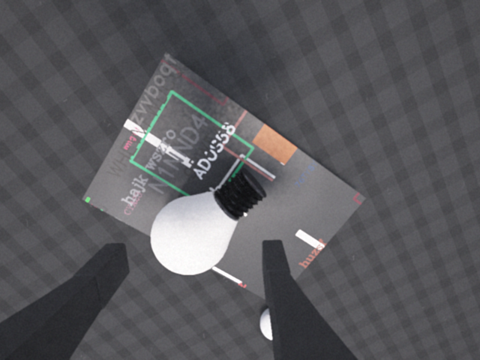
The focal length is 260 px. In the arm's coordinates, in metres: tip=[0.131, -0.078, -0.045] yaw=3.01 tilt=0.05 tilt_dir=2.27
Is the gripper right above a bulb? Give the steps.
Bulb: pixel (202, 224)
Where the gripper would land: (204, 218)
Error right in the image ≈ -0.002 m
Error up in the image ≈ -0.002 m
Image right, in the arm's axes = (cos(yaw), sin(yaw)) = (cos(3.01), sin(3.01)) = (-0.991, 0.131)
Image up, in the arm's axes = (-sin(yaw), cos(yaw)) = (-0.131, -0.991)
Move = error right × image right + error up × image up = -0.002 × (-0.991, 0.131) + (-0.002) × (-0.131, -0.991) = (0.002, 0.002) m
New position = tip + move = (0.131, -0.078) + (0.002, 0.002) = (0.133, -0.076) m
Length of the move = √(0.002² + 0.002²) = 0.003 m
Lined up (within 0.02 m)? 0.003 < 0.02, so yes
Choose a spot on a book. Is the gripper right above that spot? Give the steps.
Book: pixel (203, 154)
Where the gripper would land: (204, 218)
Error right in the image ≈ -0.003 m
Error up in the image ≈ 0.032 m
Image right, in the arm's axes = (cos(yaw), sin(yaw)) = (cos(3.01), sin(3.01)) = (-0.991, 0.131)
Image up, in the arm's axes = (-sin(yaw), cos(yaw)) = (-0.131, -0.991)
Move = error right × image right + error up × image up = -0.003 × (-0.991, 0.131) + 0.032 × (-0.131, -0.991) = (-0.001, -0.032) m
New position = tip + move = (0.131, -0.078) + (-0.001, -0.032) = (0.130, -0.110) m
Length of the move = √((-0.001)² + (-0.032)²) = 0.032 m
Lined up (within 0.02 m)? 0.032 ≥ 0.02, so no
